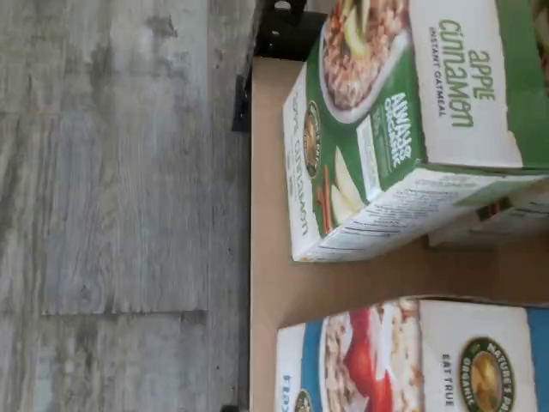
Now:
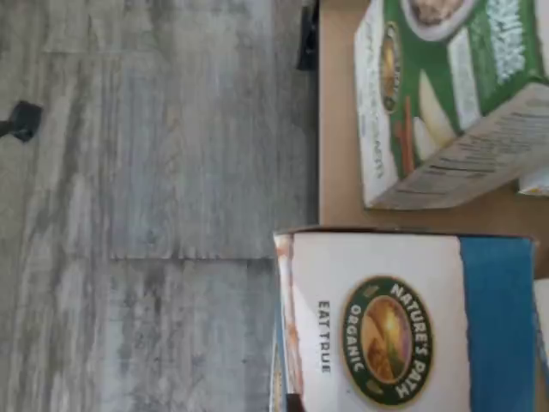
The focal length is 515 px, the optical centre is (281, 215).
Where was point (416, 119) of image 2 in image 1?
[333, 187]
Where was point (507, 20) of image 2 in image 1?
[399, 116]
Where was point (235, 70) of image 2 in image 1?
[172, 131]
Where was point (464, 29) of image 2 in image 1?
[368, 118]
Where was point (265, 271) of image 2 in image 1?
[199, 323]
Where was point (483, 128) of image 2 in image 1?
[384, 199]
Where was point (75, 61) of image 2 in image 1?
[14, 120]
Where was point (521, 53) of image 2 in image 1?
[409, 144]
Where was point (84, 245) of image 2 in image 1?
[15, 300]
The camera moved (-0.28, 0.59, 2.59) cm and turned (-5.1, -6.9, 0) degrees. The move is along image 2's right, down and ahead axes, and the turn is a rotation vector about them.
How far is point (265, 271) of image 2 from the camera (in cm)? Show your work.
Match in image 1: (199, 323)
Lens distortion: small
Without the rotation = (199, 323) rotated by (5.1, 6.9, 0) degrees = (262, 275)
Disparity in y = 275 - 271 = 4 px, too small to triangulate
Depth by eye ≈ 42.1 cm
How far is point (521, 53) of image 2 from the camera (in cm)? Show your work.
Match in image 1: (409, 144)
Lens distortion: small
Without the rotation = (409, 144) rotated by (5.1, 6.9, 0) degrees = (480, 93)
Disparity in x = 480 - 521 = -41 px
Pixels from centre = 480 - 281 = 199 px
Depth = (focal length × move right - pixels from centre × move ahead) / disparity = (515 × (-0.28) - 199 × 2.59) / (-41) = (-144.2 - 515.41) / (-41) = -659.61 / (-41) = 16.1 cm
